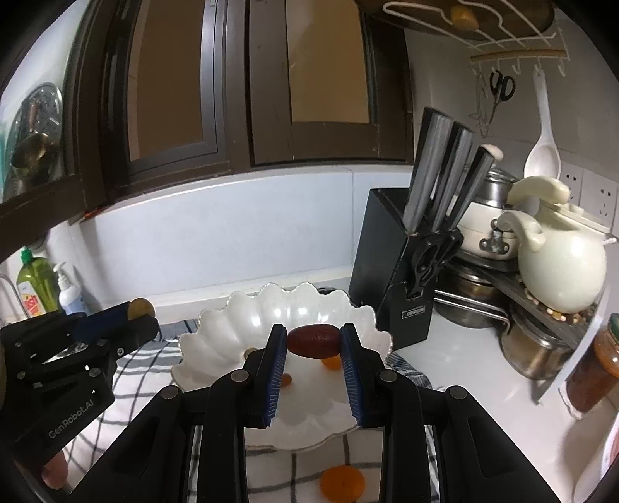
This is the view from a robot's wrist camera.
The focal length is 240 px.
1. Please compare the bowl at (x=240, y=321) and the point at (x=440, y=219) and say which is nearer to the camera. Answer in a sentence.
From the camera's viewpoint, the closer of the bowl at (x=240, y=321) and the point at (x=440, y=219) is the point at (x=440, y=219).
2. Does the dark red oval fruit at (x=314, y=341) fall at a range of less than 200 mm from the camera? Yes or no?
yes
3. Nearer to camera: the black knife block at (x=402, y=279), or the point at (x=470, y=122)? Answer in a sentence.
Looking at the black knife block at (x=402, y=279) and the point at (x=470, y=122), what sits nearer the lens is the black knife block at (x=402, y=279).
